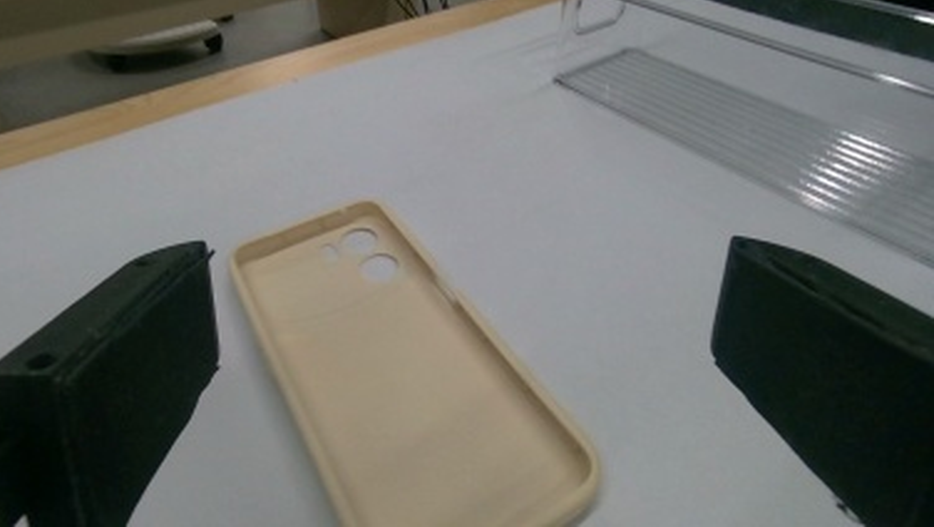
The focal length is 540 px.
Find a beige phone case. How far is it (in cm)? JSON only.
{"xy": [448, 446], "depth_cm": 18.6}
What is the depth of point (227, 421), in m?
0.195
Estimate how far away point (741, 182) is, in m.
0.295
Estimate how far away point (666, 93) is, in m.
0.371
